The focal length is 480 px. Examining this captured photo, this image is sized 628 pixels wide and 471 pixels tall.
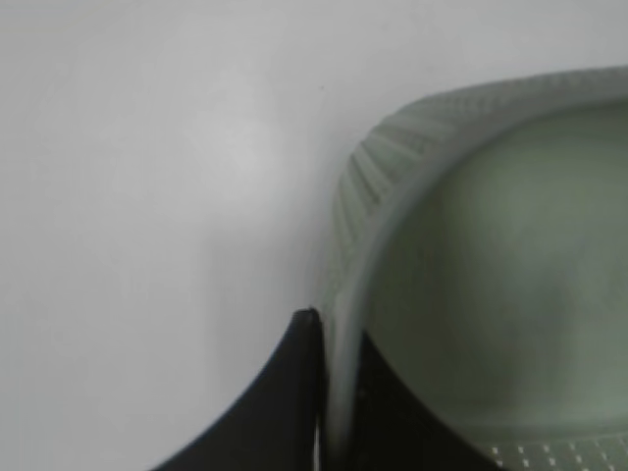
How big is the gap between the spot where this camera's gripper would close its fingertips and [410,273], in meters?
0.065

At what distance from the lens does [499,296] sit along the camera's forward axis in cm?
18.5

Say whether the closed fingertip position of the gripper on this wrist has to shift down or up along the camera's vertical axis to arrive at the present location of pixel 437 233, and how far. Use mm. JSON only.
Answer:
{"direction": "up", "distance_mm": 28}

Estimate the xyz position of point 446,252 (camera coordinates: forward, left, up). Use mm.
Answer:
(178, -48, -11)

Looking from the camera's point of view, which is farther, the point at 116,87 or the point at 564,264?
the point at 116,87

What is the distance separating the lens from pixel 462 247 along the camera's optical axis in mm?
178

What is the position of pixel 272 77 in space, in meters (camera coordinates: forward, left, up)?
(0.221, 0.021, 0.067)

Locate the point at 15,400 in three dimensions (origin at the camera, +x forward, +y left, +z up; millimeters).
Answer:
(248, 154, -91)

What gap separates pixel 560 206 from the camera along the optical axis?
0.180 meters

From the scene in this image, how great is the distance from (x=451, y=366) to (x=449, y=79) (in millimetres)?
124

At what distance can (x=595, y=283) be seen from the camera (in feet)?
0.618

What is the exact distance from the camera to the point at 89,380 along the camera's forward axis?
24.4 cm

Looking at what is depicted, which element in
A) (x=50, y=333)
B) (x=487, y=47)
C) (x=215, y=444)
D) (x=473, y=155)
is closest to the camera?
(x=215, y=444)

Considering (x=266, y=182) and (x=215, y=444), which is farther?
(x=266, y=182)

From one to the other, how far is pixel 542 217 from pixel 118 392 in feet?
0.701

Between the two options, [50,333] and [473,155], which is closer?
[473,155]

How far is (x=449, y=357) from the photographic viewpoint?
0.606 feet

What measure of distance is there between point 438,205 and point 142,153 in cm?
14.0

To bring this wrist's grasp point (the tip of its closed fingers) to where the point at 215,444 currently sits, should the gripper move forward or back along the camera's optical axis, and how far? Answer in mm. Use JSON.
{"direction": "back", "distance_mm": 53}

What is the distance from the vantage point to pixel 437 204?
17.3cm

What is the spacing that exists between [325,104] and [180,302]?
0.389ft

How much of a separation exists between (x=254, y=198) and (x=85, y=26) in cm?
11.0

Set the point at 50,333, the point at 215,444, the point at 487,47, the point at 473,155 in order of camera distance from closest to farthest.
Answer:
the point at 215,444 < the point at 473,155 < the point at 487,47 < the point at 50,333

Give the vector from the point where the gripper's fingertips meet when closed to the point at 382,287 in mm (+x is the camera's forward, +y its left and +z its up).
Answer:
(51, -21, 9)

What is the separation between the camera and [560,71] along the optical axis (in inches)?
8.44

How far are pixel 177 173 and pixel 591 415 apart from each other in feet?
0.671

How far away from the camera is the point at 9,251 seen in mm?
238
